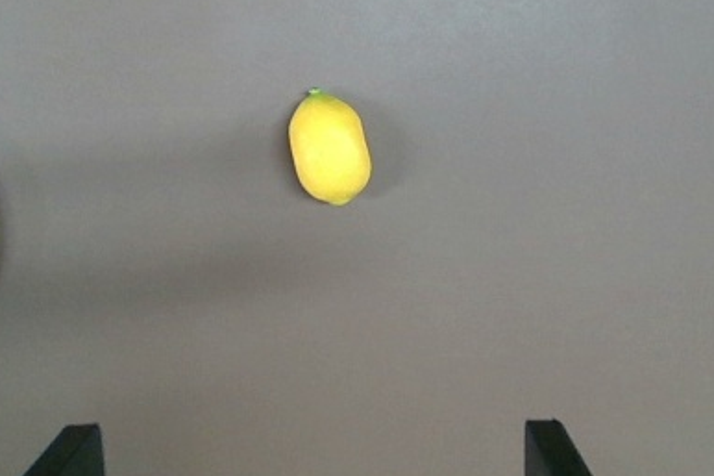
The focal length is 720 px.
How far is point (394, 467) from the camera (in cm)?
64.4
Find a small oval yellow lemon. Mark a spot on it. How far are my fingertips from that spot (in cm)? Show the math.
Where the fingertips would meet: pixel (316, 432), depth ≈ 16.4 cm
Small oval yellow lemon: pixel (332, 160), depth ≈ 54.2 cm
Forward = object depth - fingertip depth = 54.2 - 16.4 = 37.8 cm
Right of the fingertips ≈ -1.3 cm
Down from the fingertips ≈ -6.8 cm
Total distance = sqrt(forward^2 + right^2 + down^2) = sqrt(37.8^2 + (-1.3)^2 + (-6.8)^2) = 38.4 cm
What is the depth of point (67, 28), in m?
0.572
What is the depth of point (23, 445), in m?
0.630
